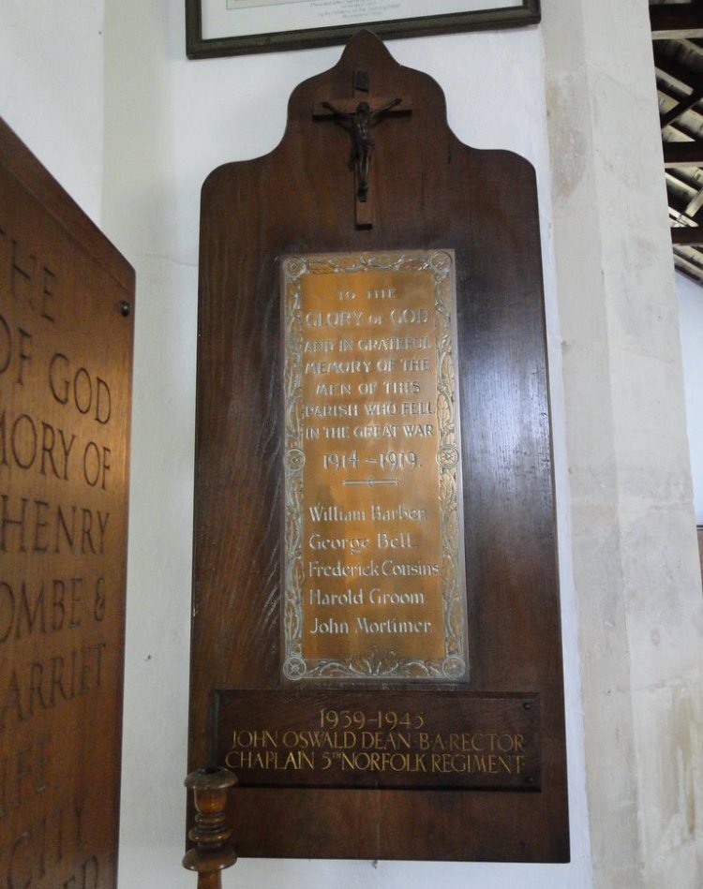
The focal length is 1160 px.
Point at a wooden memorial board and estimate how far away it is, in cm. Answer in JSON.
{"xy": [375, 487], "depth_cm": 187.9}
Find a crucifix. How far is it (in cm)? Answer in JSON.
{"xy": [361, 135], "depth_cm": 192.2}
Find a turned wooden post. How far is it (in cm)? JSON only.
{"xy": [210, 826], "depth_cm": 162.9}
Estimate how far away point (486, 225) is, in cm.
193.2
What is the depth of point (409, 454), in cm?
188.3
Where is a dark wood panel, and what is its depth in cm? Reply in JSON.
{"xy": [494, 454], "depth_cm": 187.6}
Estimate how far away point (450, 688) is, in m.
1.82
